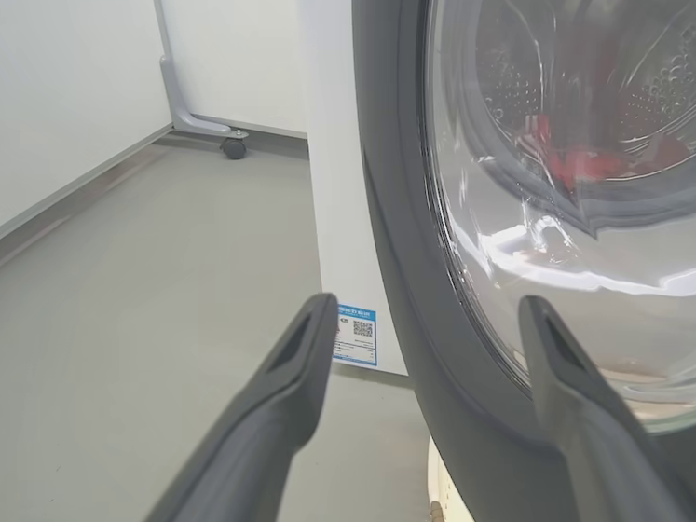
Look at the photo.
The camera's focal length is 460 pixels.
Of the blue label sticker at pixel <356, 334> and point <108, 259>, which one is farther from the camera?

Point <108, 259> is the farther one.

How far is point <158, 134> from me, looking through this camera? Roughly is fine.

About 43 inches from the camera.

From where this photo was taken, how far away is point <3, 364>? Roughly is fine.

27 inches or so.

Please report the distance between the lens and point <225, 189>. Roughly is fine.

Approximately 41 inches.

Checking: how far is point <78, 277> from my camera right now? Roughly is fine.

Around 33 inches.

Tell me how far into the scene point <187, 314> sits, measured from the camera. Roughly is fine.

Somewhere near 30 inches.

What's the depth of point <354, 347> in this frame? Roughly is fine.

It's 24 inches away.

